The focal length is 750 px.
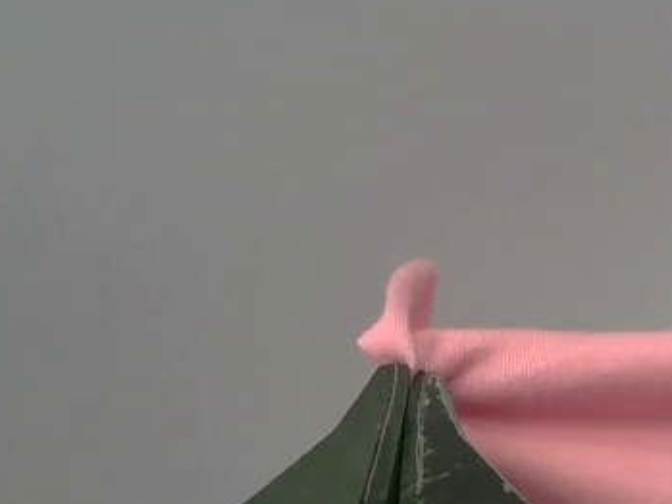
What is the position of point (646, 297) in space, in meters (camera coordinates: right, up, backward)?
(0.287, -0.042, -0.663)

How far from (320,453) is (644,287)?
0.628 metres

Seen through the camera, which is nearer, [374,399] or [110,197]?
[374,399]

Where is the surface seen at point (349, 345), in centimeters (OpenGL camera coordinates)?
(1.2, -7.6, -61.3)

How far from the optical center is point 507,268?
62.0cm

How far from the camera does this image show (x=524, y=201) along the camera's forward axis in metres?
0.603

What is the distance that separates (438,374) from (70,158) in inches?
17.01

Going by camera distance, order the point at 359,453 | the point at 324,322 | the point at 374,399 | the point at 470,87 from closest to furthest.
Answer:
1. the point at 359,453
2. the point at 374,399
3. the point at 470,87
4. the point at 324,322

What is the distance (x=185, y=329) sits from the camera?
578 mm

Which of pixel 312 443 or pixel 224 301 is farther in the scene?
pixel 312 443

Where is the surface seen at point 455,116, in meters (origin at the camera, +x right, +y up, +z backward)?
(0.091, 0.102, -0.562)

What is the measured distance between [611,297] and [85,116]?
1.481ft

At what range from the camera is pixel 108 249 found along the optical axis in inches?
21.43

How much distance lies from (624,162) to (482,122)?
5.50 inches

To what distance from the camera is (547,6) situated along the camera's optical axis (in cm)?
54.7

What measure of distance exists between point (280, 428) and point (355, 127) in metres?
0.254

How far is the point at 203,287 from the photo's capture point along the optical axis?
1.866ft

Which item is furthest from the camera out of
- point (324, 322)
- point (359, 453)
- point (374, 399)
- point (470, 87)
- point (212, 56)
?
point (324, 322)

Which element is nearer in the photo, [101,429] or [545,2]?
[545,2]

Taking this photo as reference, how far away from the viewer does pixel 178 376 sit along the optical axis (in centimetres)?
59.2

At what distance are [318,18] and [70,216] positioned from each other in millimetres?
213

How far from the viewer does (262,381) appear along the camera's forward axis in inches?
23.95

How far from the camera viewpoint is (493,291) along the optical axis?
624mm
